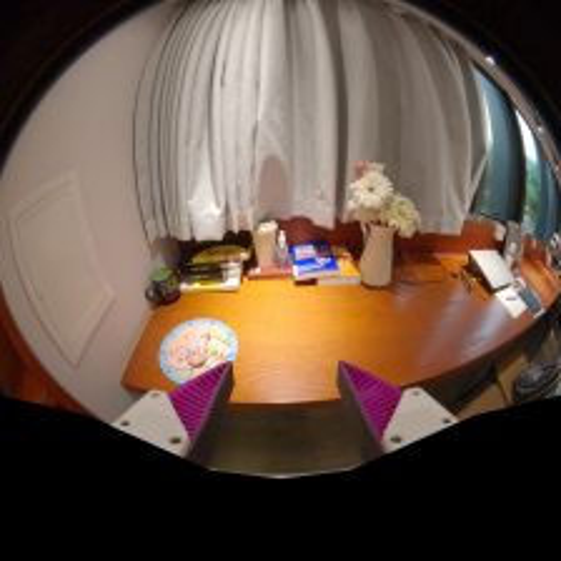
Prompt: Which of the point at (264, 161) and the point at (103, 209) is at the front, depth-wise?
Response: The point at (103, 209).

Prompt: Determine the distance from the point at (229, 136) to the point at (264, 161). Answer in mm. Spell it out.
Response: One hundred twenty-five millimetres.

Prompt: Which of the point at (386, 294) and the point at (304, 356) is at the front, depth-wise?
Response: The point at (304, 356).

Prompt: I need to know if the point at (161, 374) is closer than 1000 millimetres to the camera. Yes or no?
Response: Yes.

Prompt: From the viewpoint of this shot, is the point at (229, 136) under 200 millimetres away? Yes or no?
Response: No.

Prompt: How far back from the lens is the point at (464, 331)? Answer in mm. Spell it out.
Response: Four hundred eighty-two millimetres.

